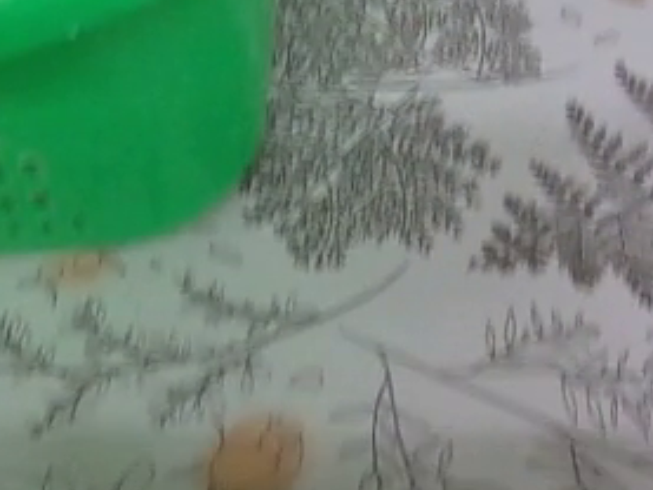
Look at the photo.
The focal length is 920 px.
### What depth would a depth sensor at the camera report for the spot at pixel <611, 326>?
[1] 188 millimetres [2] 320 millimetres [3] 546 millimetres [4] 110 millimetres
1

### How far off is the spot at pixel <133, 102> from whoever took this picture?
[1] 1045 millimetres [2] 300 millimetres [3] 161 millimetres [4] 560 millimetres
3

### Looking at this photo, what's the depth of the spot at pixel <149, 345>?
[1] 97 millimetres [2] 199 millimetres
2

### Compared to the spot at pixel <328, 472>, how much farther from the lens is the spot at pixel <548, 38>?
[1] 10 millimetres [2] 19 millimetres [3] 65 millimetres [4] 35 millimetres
3

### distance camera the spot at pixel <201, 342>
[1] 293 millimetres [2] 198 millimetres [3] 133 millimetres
2

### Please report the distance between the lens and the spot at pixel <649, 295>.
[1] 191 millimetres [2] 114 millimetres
1

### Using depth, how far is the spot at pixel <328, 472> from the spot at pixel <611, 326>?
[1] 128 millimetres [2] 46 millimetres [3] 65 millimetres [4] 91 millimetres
3

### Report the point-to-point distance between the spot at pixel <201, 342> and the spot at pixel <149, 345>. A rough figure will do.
12 millimetres

